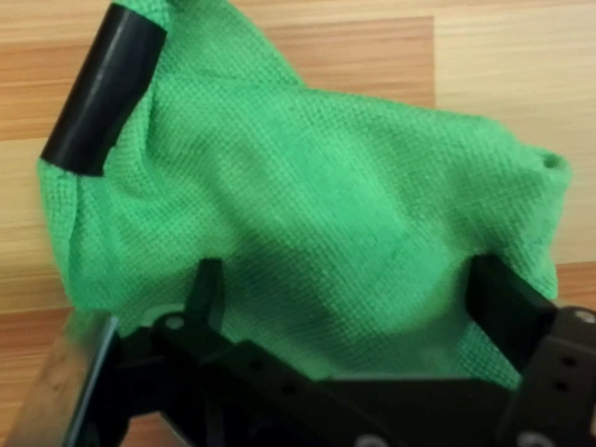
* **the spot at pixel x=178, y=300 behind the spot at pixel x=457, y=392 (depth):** 6.1 centimetres
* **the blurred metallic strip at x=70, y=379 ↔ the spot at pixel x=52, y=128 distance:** 9.5 centimetres
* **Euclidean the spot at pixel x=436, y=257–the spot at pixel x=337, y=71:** 7.1 centimetres
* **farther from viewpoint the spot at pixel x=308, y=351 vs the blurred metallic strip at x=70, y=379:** The spot at pixel x=308, y=351
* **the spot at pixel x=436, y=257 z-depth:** 15.6 centimetres
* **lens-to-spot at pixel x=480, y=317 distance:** 15.5 centimetres
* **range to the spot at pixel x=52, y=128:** 14.9 centimetres
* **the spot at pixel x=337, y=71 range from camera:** 15.6 centimetres
